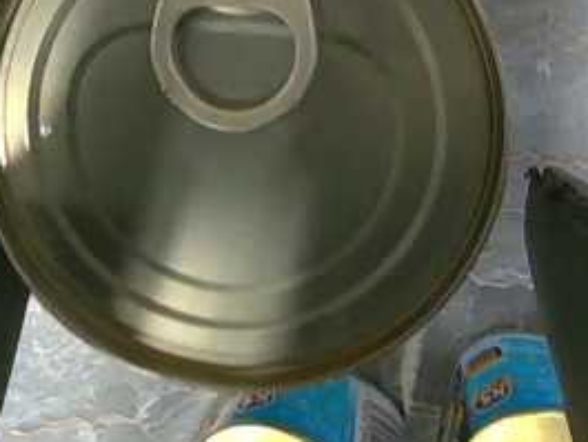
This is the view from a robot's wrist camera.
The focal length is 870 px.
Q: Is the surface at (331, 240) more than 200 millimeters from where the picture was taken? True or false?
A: False.
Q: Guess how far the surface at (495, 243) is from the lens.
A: 226 millimeters.
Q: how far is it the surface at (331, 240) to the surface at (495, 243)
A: 118 millimeters.
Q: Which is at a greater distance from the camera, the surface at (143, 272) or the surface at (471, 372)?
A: The surface at (471, 372).
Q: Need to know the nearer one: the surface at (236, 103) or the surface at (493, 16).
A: The surface at (236, 103).
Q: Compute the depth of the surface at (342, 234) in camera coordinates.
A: 118 millimeters.
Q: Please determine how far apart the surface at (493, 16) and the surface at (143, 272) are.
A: 128 millimeters.
